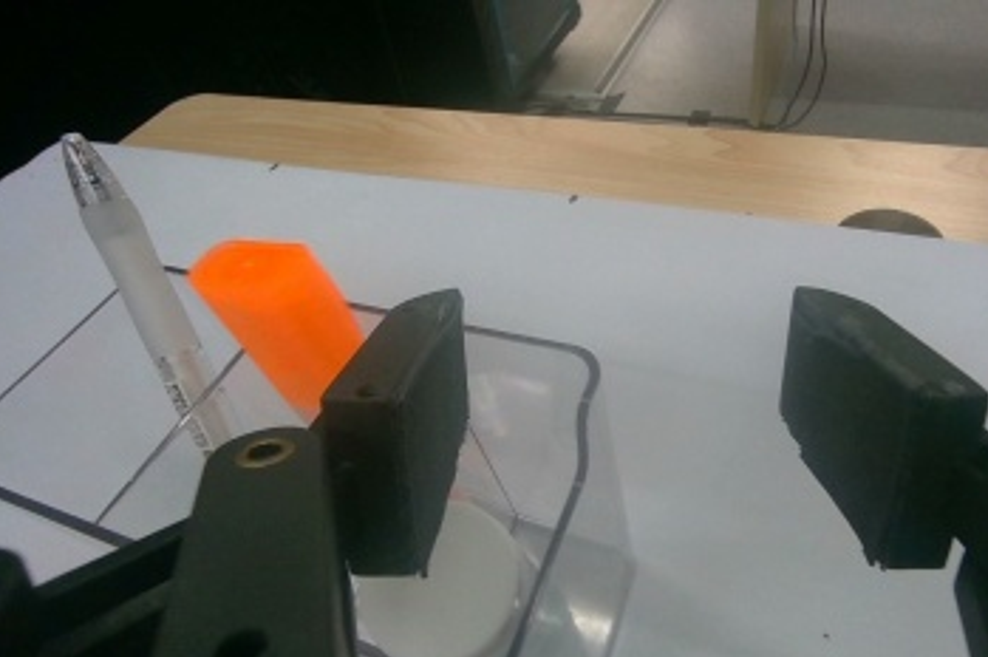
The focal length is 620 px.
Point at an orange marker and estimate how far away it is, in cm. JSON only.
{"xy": [273, 315], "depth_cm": 11.7}
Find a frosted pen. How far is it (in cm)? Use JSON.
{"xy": [140, 284], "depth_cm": 14.9}
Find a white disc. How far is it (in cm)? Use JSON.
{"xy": [451, 581], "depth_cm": 11.0}
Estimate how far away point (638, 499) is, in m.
0.21
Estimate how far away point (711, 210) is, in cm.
29.5
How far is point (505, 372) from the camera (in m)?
0.14
